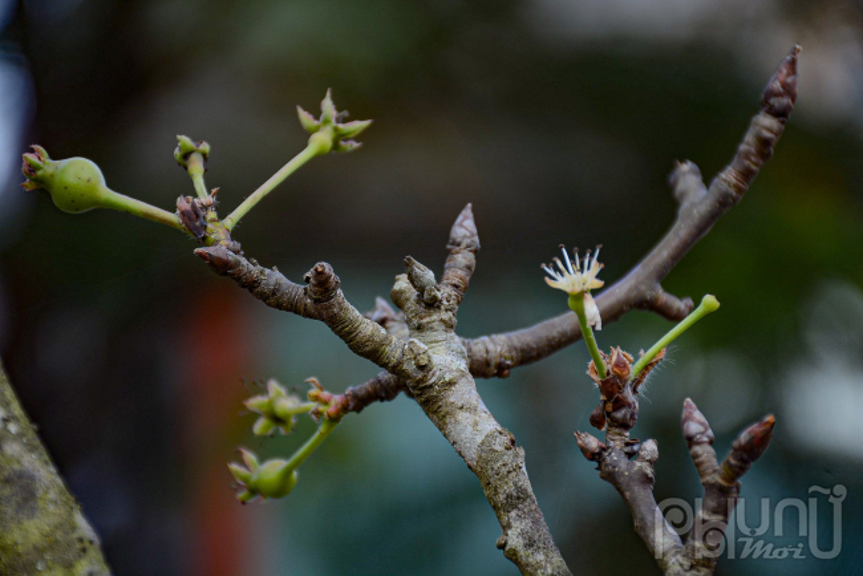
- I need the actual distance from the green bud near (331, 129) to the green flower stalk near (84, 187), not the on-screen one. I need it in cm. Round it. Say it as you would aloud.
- five centimetres
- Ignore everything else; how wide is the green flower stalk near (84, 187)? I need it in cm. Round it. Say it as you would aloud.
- one centimetre
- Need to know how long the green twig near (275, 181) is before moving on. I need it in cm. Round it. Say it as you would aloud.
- three centimetres
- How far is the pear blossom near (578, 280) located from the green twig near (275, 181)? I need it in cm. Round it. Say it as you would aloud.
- six centimetres
